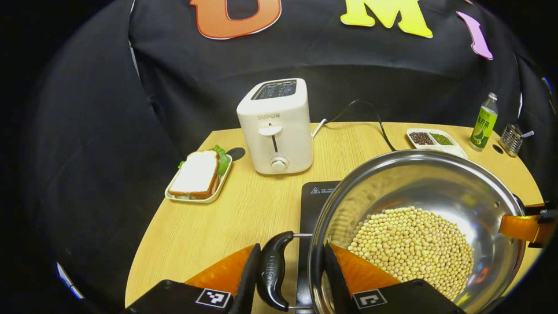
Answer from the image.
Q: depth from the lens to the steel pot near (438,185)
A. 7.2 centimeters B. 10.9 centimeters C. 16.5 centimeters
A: C
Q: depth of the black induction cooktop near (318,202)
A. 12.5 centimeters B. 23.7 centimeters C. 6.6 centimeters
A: B
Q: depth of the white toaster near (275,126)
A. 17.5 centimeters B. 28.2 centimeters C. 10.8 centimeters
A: B
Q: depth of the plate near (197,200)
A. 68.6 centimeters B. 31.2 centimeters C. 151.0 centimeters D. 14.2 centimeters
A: B
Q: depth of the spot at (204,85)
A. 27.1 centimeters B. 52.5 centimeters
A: B
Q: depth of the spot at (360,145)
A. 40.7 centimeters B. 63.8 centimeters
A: A
